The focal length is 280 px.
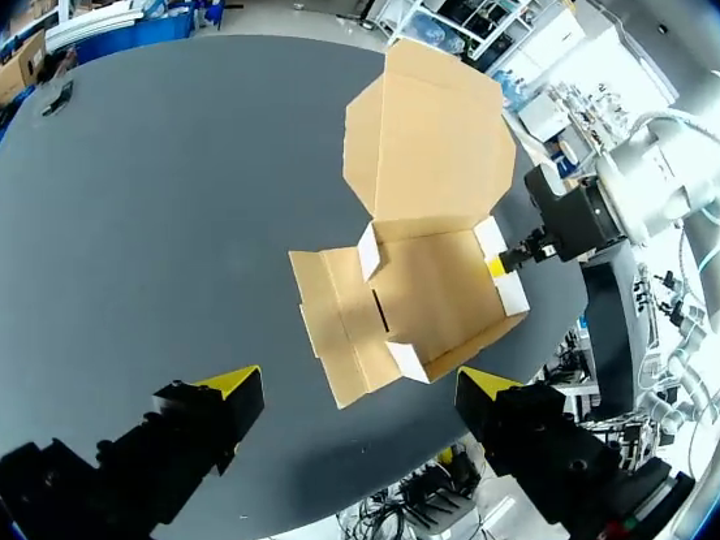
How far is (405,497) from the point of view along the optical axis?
0.783m

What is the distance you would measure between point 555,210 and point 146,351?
40.1cm

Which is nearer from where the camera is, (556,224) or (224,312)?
(224,312)

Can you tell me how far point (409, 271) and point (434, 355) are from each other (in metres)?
0.095

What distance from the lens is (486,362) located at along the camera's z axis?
0.302 metres

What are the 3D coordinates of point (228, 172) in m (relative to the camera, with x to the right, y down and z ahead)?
(-0.133, -0.099, 0.244)

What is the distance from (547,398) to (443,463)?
1.265 meters

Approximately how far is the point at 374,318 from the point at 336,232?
0.093 meters

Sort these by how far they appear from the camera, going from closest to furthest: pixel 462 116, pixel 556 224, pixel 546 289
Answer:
1. pixel 556 224
2. pixel 462 116
3. pixel 546 289

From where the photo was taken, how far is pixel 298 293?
237 millimetres

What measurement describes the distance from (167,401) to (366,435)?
203mm

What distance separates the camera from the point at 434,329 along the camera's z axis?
0.282m

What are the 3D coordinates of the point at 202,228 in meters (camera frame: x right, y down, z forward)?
(-0.142, -0.038, 0.217)

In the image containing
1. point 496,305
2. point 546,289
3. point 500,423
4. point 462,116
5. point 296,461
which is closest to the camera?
point 500,423

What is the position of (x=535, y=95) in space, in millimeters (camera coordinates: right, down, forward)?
(2738, -2738, 2987)

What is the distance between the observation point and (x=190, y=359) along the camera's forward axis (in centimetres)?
18.0

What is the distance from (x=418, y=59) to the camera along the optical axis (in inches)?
7.74

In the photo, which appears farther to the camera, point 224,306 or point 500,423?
point 224,306

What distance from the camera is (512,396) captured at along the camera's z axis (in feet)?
0.230

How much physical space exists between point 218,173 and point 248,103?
0.122m

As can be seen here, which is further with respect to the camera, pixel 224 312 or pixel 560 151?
pixel 560 151

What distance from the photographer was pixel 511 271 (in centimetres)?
30.8

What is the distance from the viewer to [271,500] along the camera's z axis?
163mm
